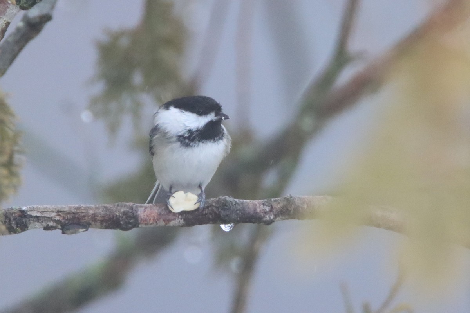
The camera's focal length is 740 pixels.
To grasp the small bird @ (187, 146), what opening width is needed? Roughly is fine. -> 2 inches
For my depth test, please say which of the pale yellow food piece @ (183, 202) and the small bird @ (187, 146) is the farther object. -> The small bird
